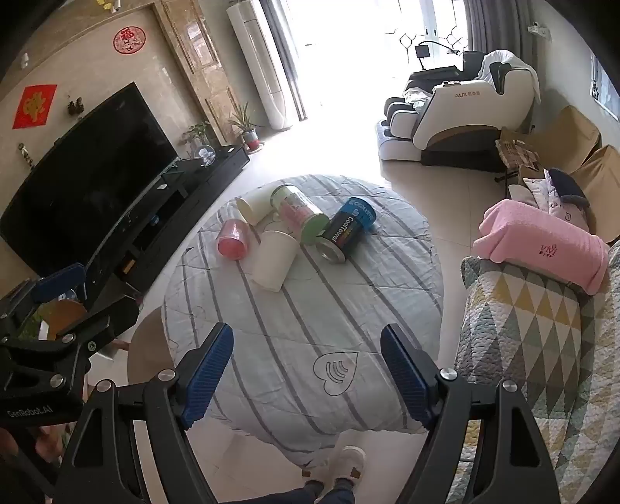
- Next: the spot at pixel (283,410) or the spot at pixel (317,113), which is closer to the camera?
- the spot at pixel (283,410)
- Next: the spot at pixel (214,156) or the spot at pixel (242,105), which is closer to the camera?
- the spot at pixel (214,156)
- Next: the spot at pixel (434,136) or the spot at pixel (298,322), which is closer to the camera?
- the spot at pixel (298,322)
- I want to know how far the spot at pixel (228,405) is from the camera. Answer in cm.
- 31 cm
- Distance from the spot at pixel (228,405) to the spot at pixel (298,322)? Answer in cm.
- 18 cm
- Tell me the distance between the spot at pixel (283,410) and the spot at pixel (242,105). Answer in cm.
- 284 cm
